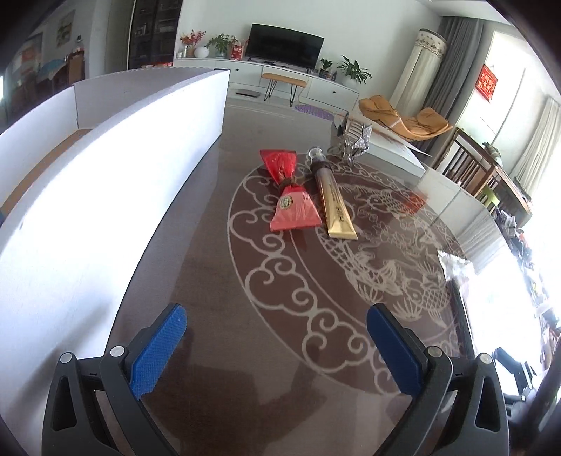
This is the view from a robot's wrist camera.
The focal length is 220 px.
Where in the image do you see the red wrapped packet, and how far from the camera (in inches)?
Answer:
(293, 196), 7.3 inches
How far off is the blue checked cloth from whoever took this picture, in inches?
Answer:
Can't see any blue checked cloth.
Point to the white open box, then give the depth in inches.
Answer:
(116, 147), 3.2 inches
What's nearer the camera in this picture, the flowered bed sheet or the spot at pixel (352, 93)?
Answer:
No flowered bed sheet visible.
Tell me the distance from the viewpoint to the gold tube. (Unit: inches)
Answer:
8.7
